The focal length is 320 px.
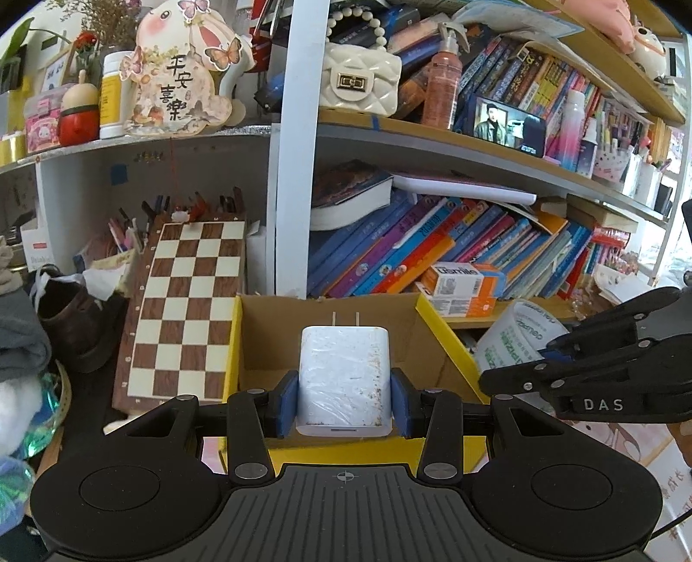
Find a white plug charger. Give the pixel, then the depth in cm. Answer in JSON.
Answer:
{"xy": [344, 376], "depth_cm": 14.1}

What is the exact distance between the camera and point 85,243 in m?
0.461

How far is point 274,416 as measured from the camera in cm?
10.2

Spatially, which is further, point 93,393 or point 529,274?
point 529,274

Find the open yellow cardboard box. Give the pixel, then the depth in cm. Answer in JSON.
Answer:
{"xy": [426, 311], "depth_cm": 40.1}

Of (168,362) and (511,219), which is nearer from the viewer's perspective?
(168,362)

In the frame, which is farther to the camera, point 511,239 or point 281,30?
point 511,239

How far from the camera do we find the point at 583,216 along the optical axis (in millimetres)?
618

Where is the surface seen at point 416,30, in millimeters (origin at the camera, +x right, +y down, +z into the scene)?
(93, -359, 315)

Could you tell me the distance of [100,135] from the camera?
0.992ft

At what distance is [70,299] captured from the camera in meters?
0.280

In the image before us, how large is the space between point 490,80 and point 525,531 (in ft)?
1.848

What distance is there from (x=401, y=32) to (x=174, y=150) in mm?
484

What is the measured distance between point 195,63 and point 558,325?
1.412 feet

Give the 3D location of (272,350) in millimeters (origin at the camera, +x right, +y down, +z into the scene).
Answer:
(-98, 69, 413)

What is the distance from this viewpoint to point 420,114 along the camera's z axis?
40.8cm

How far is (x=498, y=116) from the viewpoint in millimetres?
404

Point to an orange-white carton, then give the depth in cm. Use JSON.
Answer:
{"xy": [465, 285], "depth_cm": 50.0}

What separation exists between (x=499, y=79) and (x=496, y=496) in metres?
0.569

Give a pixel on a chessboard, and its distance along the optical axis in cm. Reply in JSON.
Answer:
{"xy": [186, 311], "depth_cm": 35.3}

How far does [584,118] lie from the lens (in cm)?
39.5
